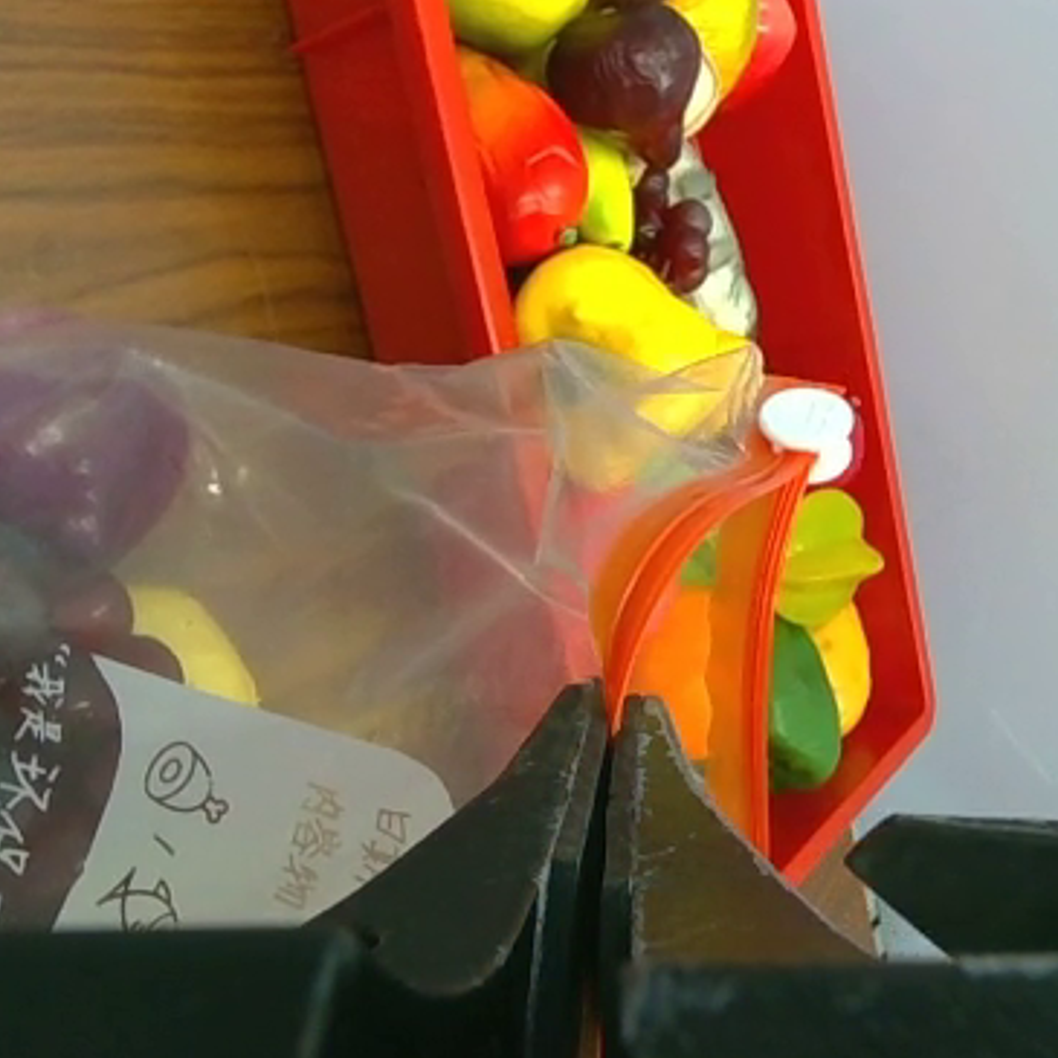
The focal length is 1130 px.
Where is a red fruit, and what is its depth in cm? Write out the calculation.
Position in the image: (531, 155)
Edge pixels: (514, 74), (551, 250)
Size in the image = √((551 − 514)² + (250 − 74)²) = 180 px
Actual size ≈ 6.2 cm
Depth = focal length × actual size ÷ size in the image = 1130 × 6.2 ÷ 180 = 38.9 cm
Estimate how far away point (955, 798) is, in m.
0.75
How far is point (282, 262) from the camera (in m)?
0.38
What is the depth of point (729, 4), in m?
0.45
